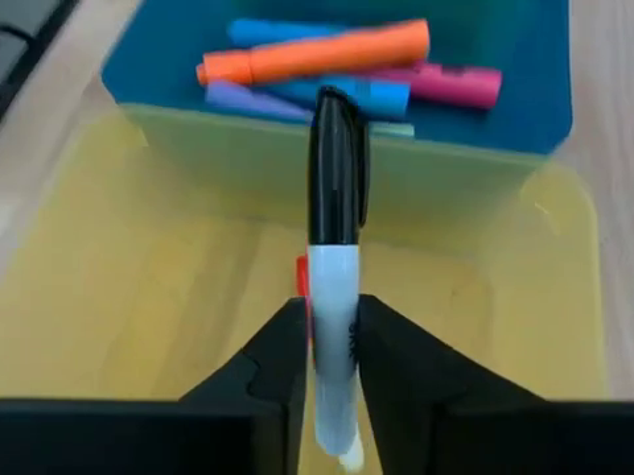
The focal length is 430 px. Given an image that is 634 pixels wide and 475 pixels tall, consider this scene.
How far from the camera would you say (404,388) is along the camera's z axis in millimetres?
73

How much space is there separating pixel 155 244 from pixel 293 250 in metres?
0.071

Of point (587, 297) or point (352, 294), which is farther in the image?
point (587, 297)

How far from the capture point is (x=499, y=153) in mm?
150

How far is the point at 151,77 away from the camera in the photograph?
203 millimetres

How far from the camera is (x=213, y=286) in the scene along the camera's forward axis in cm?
20.0

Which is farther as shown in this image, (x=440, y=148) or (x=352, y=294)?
(x=440, y=148)

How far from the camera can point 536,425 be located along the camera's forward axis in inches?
1.64

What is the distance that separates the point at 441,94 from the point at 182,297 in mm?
172

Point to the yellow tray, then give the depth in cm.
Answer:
(99, 304), 19.5 cm

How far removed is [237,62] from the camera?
0.730 ft

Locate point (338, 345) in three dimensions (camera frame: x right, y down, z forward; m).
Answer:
(0.005, 0.025, 0.101)

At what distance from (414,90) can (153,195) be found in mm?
149

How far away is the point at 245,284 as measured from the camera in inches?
7.89

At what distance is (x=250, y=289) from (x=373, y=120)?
0.113 meters

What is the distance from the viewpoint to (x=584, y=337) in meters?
0.130

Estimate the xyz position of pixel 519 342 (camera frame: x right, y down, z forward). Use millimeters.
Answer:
(86, 45, 187)

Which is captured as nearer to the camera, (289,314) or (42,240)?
(289,314)

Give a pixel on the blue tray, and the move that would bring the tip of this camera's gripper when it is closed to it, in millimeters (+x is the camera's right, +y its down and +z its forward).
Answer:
(522, 112), offset (92, -77, 94)
